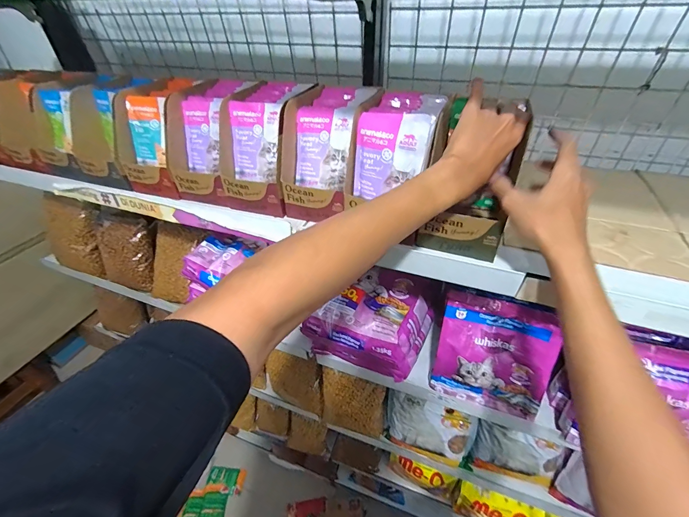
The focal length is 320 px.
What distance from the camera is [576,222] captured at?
30.7cm

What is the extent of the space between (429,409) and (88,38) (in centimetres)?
128.6

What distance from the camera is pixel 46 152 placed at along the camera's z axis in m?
0.580

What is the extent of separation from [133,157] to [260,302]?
505 millimetres

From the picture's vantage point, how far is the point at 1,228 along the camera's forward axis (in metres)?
1.081

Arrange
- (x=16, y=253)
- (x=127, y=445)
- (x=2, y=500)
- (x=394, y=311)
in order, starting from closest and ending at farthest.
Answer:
(x=2, y=500), (x=127, y=445), (x=394, y=311), (x=16, y=253)

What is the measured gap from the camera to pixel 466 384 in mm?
544

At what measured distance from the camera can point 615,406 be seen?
0.231 meters

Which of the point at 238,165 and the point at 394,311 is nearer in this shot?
the point at 238,165

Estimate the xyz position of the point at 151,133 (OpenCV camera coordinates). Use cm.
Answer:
(-32.4, -21.1, 53.8)

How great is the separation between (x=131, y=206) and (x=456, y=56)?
0.642m

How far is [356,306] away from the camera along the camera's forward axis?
58.1 centimetres

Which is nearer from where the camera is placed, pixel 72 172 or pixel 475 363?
pixel 475 363

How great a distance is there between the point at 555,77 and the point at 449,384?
55.7 cm

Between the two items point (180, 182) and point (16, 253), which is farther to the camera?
point (16, 253)

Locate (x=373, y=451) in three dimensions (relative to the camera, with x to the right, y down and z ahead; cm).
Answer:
(8.5, 57.1, 95.1)

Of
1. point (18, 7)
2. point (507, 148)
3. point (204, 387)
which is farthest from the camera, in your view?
point (18, 7)

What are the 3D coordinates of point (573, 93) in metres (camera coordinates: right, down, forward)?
(0.391, -0.282, 0.548)

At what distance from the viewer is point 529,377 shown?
0.511 metres

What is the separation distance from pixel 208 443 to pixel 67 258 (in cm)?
86.2

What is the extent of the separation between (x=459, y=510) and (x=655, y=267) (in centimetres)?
80.9

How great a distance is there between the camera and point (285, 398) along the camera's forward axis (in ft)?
2.813

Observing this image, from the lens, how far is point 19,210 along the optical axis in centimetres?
109.4
